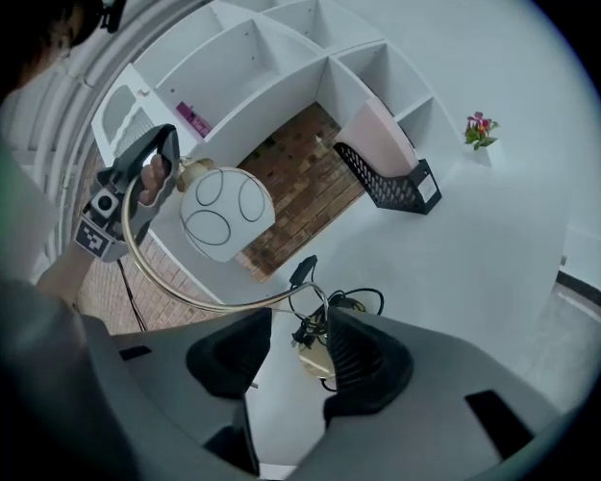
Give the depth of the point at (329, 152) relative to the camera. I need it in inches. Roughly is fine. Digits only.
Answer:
23
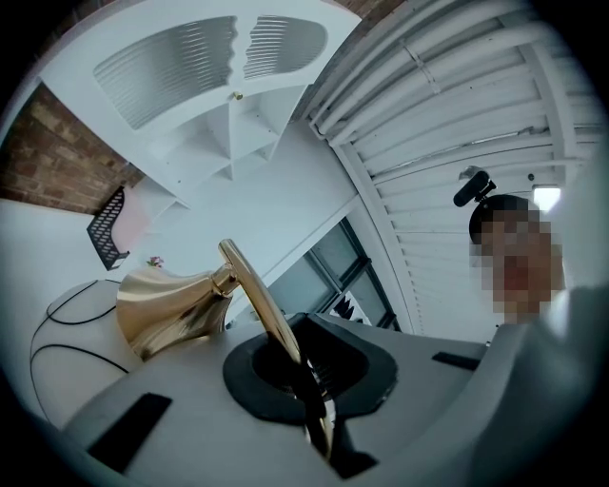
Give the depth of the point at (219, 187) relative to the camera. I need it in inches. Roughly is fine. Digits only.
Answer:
34
